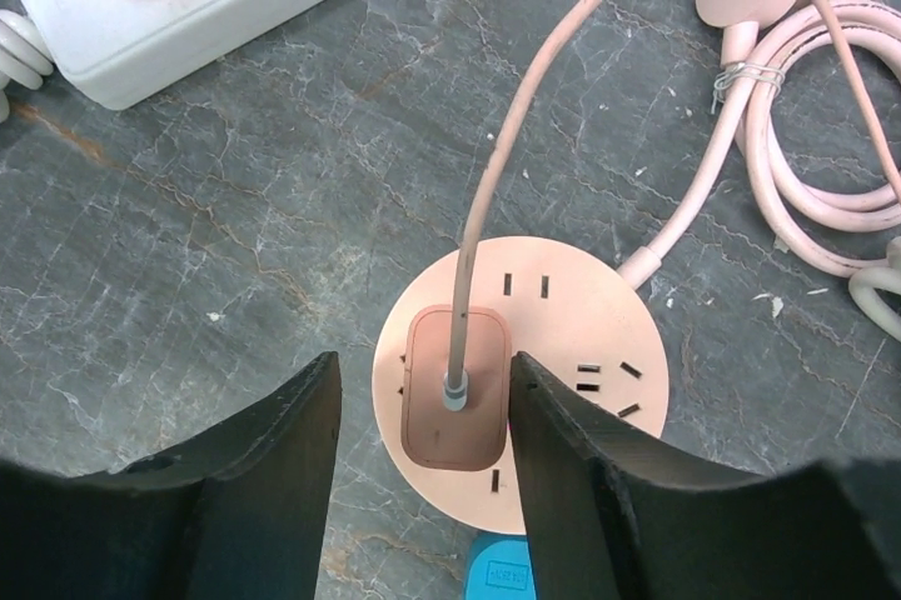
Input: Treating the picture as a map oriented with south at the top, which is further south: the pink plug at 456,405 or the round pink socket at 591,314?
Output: The round pink socket.
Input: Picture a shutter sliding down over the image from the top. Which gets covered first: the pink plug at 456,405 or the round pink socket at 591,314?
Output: The round pink socket.
